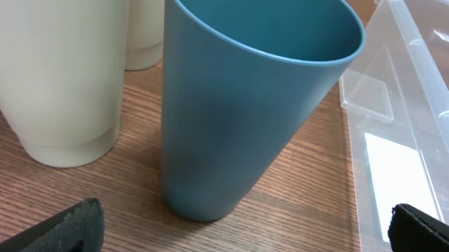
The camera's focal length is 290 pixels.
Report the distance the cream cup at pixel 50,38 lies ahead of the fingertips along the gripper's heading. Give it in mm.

roughly 64 millimetres

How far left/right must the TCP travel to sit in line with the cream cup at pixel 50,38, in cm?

9.2 centimetres left

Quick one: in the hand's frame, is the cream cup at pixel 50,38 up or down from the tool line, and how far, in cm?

4.3 centimetres up

